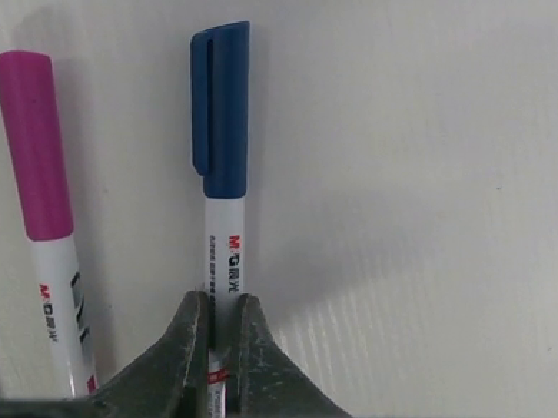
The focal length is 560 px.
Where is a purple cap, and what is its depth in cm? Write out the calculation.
Pixel: (22, 73)
Edge pixels: (19, 50), (56, 238)
Size in pixels = √((56 - 19)² + (238 - 50)²) = 192 px
True size ≈ 4.2 cm
Depth = focal length · true size / size in pixels = 560 · 4.2 / 192 = 12.2 cm
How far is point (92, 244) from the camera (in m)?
0.14
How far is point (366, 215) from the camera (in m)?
0.15
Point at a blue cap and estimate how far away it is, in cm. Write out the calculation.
Pixel: (219, 49)
Edge pixels: (219, 26), (219, 198)
Size in pixels = 198 - 26 = 172 px
True size ≈ 3.8 cm
Depth = focal length · true size / size in pixels = 560 · 3.8 / 172 = 12.4 cm
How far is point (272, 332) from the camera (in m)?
0.16
